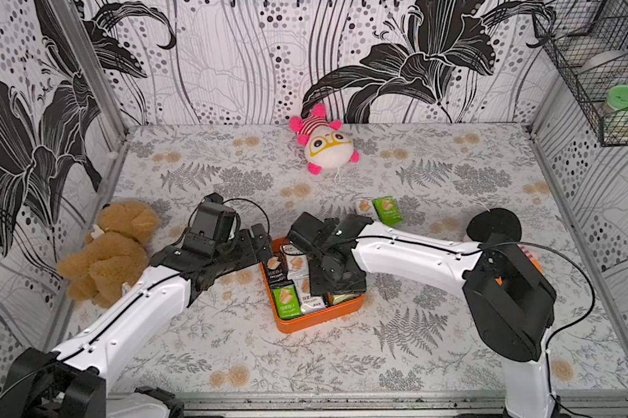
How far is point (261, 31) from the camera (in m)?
1.045
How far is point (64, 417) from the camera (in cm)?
40.4
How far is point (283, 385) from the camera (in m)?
0.813
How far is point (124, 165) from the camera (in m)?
1.164
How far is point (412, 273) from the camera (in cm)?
58.5
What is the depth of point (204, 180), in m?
1.122
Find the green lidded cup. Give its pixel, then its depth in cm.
(624, 108), 73.4 cm
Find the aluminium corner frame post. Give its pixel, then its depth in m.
(73, 28), 0.995 m
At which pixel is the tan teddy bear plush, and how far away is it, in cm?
(124, 226), 93.0 cm
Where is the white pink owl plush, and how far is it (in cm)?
(325, 146), 109.8 cm
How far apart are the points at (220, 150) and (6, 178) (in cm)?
49.9
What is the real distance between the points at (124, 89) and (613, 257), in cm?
125.1
